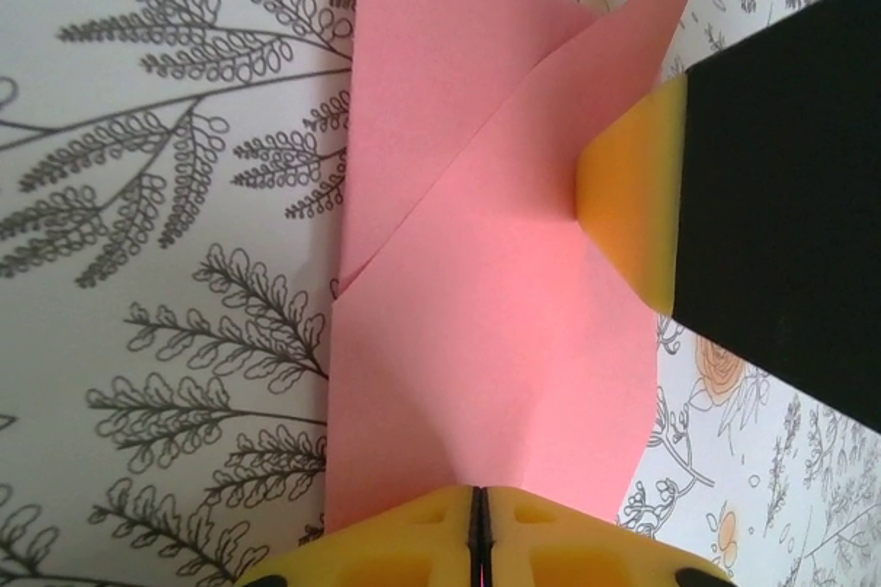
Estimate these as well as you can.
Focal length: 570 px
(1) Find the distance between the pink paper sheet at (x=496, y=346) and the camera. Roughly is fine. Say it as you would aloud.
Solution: Ten centimetres
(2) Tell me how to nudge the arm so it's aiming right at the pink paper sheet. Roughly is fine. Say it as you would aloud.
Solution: Right: zero centimetres; up: two centimetres
